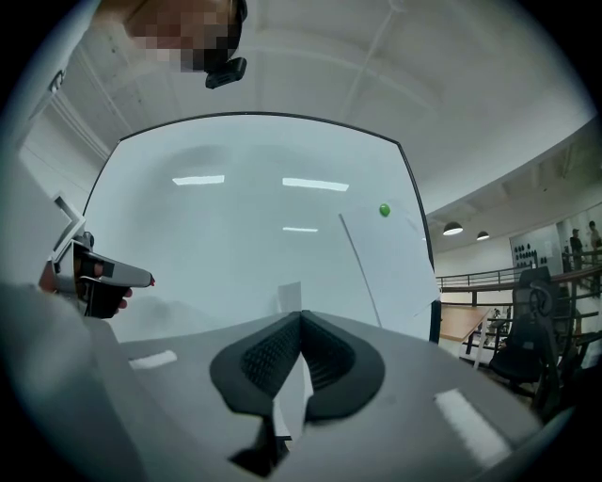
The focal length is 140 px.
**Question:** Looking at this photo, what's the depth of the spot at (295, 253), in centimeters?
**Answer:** 27 cm

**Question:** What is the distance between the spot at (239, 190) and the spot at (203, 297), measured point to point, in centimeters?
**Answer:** 22 cm

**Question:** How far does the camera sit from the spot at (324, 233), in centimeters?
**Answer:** 28 cm

